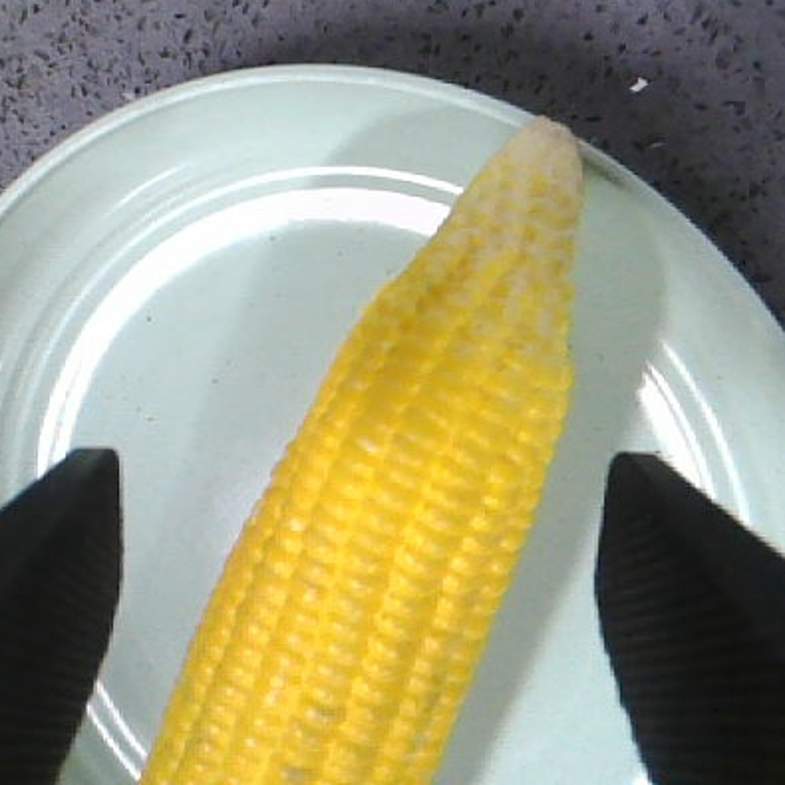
1. Sideways move to line up with the white plate at x=154, y=299, please.
4.5 centimeters left
2. Q: how far are the fingertips from the bright yellow husked corn cob at x=338, y=640?
around 4.3 centimeters
3. How far does the TCP still need to travel forward to reach the level of the white plate at x=154, y=299?
around 9.1 centimeters
